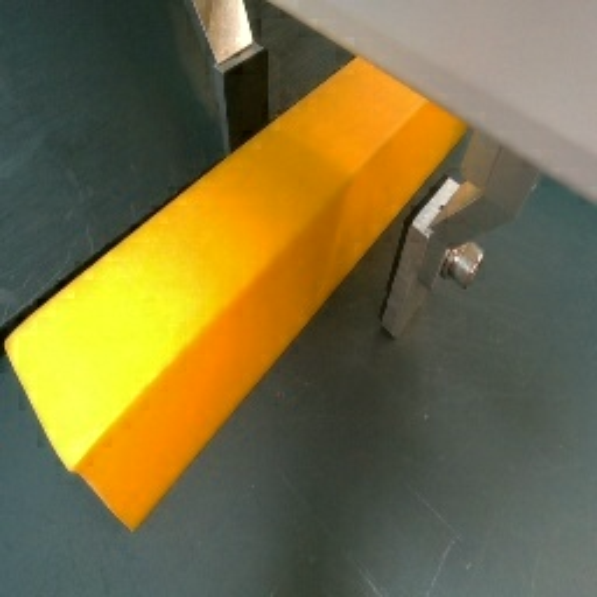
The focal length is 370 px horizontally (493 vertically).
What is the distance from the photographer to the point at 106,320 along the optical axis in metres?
0.09

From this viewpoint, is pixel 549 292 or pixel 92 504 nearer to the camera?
pixel 92 504

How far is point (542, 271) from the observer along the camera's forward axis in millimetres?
142

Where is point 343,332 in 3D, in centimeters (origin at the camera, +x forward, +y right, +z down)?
(13.2, 1.9, 0.8)

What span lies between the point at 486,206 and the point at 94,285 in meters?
0.10

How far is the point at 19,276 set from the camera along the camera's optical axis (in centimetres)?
13.0

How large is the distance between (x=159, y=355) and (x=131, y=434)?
0.01m

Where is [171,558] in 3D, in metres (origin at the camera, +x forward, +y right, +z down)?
(0.098, -0.033, 0.053)

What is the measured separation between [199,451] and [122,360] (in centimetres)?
3.7

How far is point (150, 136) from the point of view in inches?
6.09

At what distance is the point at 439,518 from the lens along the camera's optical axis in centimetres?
10.1

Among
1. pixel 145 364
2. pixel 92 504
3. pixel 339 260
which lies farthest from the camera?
pixel 339 260

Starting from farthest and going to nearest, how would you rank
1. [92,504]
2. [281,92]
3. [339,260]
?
[281,92] > [339,260] > [92,504]

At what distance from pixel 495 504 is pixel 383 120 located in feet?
0.33

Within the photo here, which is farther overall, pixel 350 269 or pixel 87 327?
pixel 350 269

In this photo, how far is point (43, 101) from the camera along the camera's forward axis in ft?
0.44

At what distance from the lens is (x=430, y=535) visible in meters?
0.10

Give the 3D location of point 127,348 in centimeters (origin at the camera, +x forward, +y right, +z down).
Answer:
(8.7, -4.0, 0.9)

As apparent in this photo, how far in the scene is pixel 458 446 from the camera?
11.0 centimetres

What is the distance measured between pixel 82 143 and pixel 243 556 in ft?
0.42

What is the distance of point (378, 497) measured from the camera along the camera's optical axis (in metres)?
0.10

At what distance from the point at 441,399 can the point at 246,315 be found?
0.07m

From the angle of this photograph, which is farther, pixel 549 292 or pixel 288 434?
pixel 549 292
